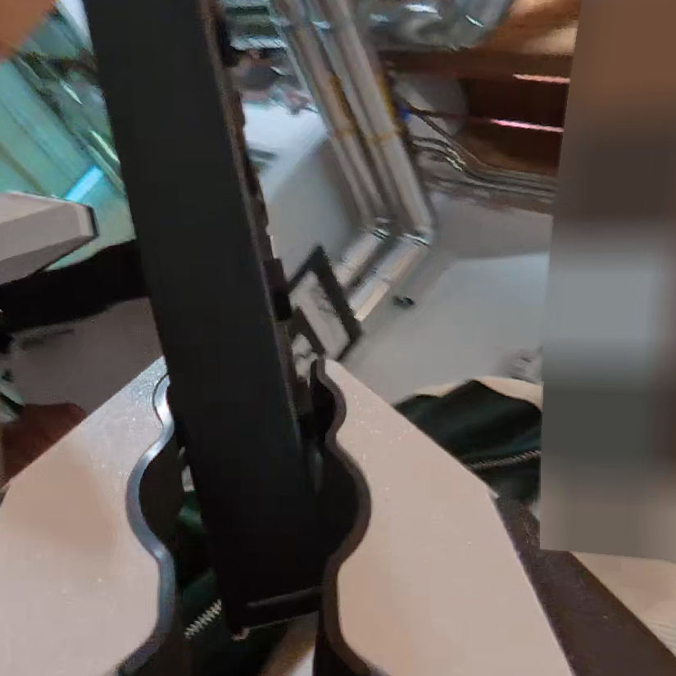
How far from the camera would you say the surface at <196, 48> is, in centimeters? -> 10.6 cm
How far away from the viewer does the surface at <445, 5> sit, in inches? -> 103.5 in
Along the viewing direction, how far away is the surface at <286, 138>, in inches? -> 141.2 in
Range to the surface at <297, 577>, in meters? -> 0.107 m
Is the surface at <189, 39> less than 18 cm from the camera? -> Yep
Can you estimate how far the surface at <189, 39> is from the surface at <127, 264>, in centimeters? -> 8.1 cm
